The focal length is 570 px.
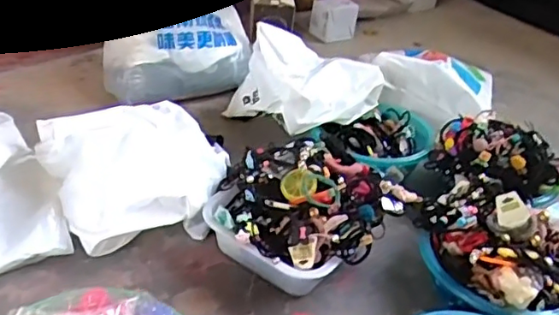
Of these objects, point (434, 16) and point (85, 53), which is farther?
point (434, 16)

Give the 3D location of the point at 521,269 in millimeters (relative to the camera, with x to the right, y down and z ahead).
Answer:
(315, 145, 744)

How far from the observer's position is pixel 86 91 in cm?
127.8

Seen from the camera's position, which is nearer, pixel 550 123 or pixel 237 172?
pixel 237 172

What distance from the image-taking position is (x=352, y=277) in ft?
2.868

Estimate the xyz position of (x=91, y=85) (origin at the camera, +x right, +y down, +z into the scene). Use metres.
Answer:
(-0.425, -0.163, 1.289)

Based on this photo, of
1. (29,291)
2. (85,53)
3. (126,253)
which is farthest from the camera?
(85,53)

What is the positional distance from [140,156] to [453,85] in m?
0.661

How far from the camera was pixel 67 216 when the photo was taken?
80.1cm

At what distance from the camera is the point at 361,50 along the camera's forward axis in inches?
64.86

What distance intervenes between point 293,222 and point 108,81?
606 mm

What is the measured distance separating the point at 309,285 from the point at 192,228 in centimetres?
19.6

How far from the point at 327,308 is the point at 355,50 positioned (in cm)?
99.8

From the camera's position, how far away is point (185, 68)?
119.9 cm

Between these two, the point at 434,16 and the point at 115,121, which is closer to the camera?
the point at 115,121

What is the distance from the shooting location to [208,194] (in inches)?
34.30

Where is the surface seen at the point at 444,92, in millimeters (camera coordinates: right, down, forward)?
(337, -132, 1170)

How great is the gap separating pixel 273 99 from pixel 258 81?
0.063 meters

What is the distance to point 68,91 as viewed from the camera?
125.4cm

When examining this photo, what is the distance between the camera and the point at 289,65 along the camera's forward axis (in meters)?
1.035

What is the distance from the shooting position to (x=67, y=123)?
0.865 metres

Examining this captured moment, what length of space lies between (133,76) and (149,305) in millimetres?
635

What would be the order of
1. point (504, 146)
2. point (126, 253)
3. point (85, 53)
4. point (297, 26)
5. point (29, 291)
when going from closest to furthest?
1. point (29, 291)
2. point (126, 253)
3. point (504, 146)
4. point (85, 53)
5. point (297, 26)
